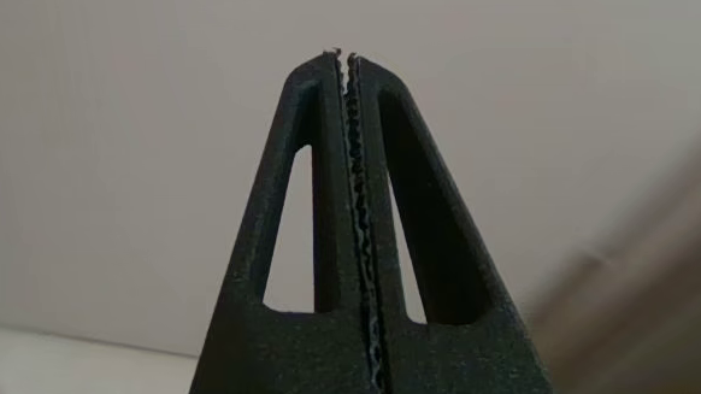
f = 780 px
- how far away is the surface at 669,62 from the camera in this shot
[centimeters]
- Close to 54.1 centimeters.
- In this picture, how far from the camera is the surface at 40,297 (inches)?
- That's 30.0 inches.
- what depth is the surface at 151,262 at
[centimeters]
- Around 72.8 centimeters.
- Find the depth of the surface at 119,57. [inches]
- Estimated at 21.2 inches.
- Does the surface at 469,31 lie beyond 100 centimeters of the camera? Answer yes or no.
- no
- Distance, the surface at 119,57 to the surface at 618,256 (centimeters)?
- That's roughly 46.4 centimeters.
